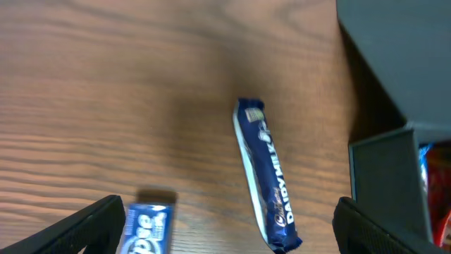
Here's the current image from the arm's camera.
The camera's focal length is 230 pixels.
1. Is the gripper lined up with the blue Oreo packet seen at (x=149, y=216) to within 5 cm?
A) Yes
B) No
B
2. distance left right from fingers to the dark blue chocolate bar seen at (x=273, y=211)?
A) 4.1 cm to the right
B) 4.1 cm to the left
A
3. Teleop check — nudging the hand 4.8 cm forward, would it still be short of the blue Oreo packet seen at (x=149, y=216)?
A) No
B) Yes
B
4. Determine if the end effector, advanced 4.4 cm along its pointing direction, would still be short of the dark blue chocolate bar seen at (x=273, y=211).
A) No
B) Yes
B
5. Up or down, and how much, to bring the fingers in line with the dark blue chocolate bar seen at (x=273, y=211) in the wrist camera picture?
A) 8.5 cm up
B) 8.5 cm down
B
